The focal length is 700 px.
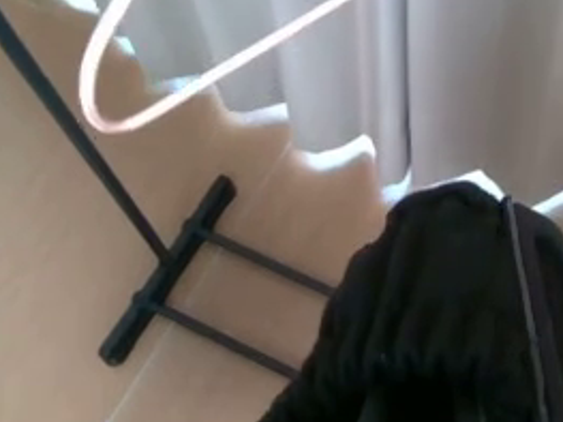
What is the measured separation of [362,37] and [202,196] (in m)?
0.49

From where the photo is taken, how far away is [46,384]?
1302mm

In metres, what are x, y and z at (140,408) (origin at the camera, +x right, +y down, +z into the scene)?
(-0.235, 0.340, 1.254)

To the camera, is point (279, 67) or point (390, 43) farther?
point (279, 67)

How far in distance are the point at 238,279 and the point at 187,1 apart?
1.686 feet

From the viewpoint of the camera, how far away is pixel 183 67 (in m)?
1.55

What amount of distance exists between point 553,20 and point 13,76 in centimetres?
120.7

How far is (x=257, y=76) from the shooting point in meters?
1.42

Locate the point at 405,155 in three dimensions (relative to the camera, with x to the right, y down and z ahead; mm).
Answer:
(233, -104, 1292)

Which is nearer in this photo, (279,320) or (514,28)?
(514,28)

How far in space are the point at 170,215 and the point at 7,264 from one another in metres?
0.30

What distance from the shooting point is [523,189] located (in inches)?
47.27

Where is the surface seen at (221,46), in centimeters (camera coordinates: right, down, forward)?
(-10.0, -29.9, 134.9)

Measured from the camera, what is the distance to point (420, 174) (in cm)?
131.2

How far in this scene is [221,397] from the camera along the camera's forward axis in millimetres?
1239

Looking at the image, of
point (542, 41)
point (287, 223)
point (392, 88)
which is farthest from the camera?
point (287, 223)

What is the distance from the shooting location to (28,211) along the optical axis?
4.869ft

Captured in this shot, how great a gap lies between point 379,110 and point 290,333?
42.9cm

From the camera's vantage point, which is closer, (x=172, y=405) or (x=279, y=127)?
(x=172, y=405)

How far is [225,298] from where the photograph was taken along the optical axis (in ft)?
4.37

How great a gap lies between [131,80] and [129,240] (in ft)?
1.29

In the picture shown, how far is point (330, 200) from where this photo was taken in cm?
139.6

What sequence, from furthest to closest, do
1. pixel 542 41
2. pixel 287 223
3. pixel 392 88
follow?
pixel 287 223 > pixel 392 88 > pixel 542 41
